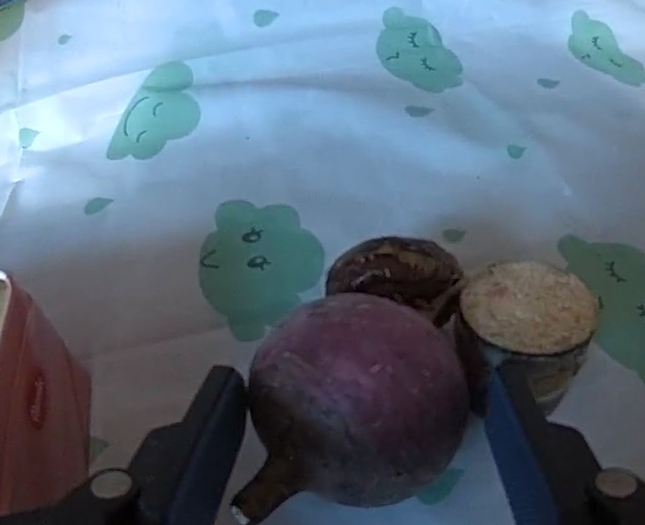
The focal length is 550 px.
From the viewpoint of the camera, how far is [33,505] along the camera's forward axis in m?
0.10

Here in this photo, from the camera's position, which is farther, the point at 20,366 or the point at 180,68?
the point at 180,68

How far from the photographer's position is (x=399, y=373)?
10.6 centimetres

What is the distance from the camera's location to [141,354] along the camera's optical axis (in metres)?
0.17

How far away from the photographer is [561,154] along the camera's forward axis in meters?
0.21

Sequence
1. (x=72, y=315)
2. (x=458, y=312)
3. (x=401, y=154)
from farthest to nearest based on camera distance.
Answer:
(x=401, y=154) → (x=72, y=315) → (x=458, y=312)

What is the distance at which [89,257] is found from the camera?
0.20 metres

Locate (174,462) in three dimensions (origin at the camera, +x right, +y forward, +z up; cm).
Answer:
(-2.5, 8.4, -3.3)

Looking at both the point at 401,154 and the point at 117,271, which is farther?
the point at 401,154

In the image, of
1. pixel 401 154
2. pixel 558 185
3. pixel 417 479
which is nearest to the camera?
pixel 417 479

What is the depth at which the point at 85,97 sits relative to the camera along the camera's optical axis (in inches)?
10.50

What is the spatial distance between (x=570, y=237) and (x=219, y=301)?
0.413ft

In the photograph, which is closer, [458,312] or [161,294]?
[458,312]

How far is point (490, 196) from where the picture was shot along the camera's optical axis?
20.2 centimetres

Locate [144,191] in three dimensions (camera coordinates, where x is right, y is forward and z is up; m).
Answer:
(-0.078, 0.228, 0.030)

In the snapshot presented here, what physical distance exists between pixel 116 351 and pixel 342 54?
0.650ft

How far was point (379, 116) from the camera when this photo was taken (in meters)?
0.24

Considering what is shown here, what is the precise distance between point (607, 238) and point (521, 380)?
0.11 meters

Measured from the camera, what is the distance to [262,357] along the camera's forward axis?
0.12 m

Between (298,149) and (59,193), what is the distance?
11.4cm

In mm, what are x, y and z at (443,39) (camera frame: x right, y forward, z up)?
(69, 291, 129)

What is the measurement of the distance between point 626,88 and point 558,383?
21.6cm

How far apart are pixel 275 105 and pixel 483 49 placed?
0.423 ft
